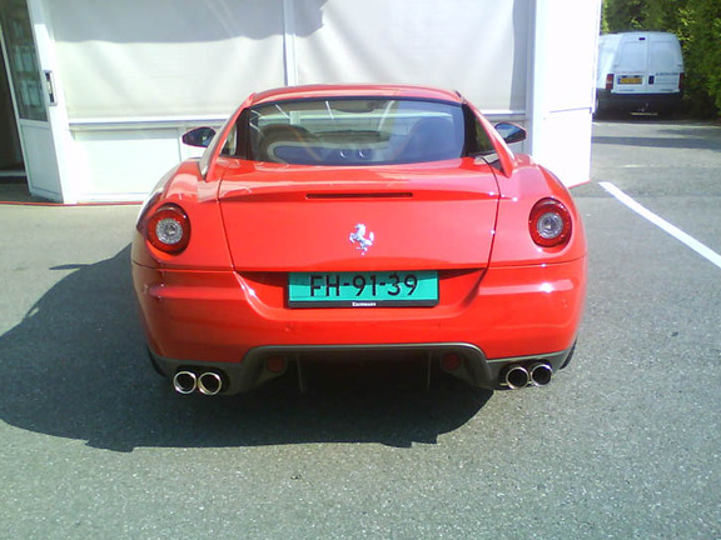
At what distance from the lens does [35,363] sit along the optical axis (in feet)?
12.8

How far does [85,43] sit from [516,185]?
672 centimetres

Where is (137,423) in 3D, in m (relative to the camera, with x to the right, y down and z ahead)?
(-0.98, 0.67, 3.22)

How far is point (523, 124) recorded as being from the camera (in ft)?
26.9

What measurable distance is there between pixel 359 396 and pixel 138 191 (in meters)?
5.85

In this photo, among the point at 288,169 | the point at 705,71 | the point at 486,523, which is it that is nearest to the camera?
the point at 486,523

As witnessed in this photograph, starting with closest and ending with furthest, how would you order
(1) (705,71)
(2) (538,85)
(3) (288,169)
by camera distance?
(3) (288,169) < (2) (538,85) < (1) (705,71)

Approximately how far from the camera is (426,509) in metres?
2.54

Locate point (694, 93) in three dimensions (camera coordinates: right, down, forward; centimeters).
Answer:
(882, -469, 1936)

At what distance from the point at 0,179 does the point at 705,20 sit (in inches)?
621

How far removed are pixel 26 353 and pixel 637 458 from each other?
10.3 ft

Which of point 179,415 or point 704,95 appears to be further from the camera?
point 704,95

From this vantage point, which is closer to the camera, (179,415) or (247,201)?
(247,201)

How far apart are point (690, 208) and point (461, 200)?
561cm

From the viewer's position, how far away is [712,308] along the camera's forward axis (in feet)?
14.7

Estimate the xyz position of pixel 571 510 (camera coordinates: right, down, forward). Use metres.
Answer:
(0.72, 0.82, 2.50)

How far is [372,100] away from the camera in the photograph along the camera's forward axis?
12.5 ft

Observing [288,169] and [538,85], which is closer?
[288,169]

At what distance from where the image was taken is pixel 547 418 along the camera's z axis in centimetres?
319

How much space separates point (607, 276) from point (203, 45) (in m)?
5.24

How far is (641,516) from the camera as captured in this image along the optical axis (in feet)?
8.03

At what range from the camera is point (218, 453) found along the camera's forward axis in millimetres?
2953

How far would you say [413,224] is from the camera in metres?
2.70
